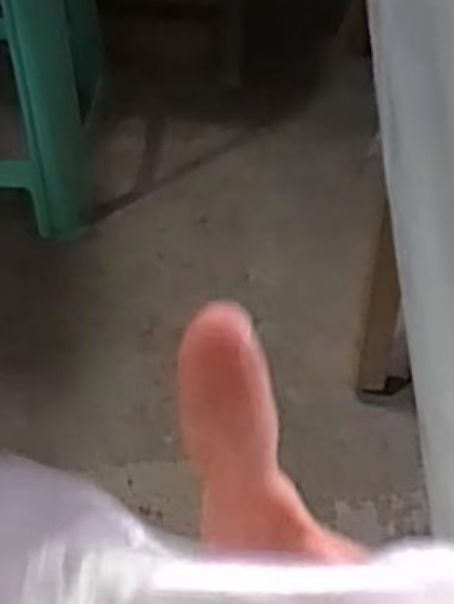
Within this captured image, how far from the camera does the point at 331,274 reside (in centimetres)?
149.1

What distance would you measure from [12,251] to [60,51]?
34.2 cm

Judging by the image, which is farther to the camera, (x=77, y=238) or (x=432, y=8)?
(x=77, y=238)

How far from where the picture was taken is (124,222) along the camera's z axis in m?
1.574

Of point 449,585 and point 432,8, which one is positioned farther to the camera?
point 432,8

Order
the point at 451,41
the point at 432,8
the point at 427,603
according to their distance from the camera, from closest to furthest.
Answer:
the point at 427,603 < the point at 451,41 < the point at 432,8

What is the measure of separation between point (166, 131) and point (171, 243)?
7.32 inches

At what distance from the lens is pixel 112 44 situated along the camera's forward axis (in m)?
1.863

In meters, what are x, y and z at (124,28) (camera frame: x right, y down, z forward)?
(-0.194, -0.517, 1.831)

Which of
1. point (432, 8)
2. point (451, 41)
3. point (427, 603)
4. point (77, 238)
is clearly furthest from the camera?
point (77, 238)

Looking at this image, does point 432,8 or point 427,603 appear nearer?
point 427,603

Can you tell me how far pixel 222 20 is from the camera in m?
1.799

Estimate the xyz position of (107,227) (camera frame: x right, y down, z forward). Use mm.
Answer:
(-191, -120, 1569)

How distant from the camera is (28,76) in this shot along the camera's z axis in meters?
1.638

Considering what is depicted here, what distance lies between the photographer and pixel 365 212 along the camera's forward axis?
1478mm

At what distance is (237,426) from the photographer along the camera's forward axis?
204mm

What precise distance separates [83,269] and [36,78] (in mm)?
351

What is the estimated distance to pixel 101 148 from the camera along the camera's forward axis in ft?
5.324

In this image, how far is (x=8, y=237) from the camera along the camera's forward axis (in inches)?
60.96

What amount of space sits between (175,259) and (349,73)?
1.682 ft

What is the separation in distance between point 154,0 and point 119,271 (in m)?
0.548

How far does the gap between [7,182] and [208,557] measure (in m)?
1.325

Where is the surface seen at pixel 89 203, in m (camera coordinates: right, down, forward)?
(-0.229, -0.165, 1.630)
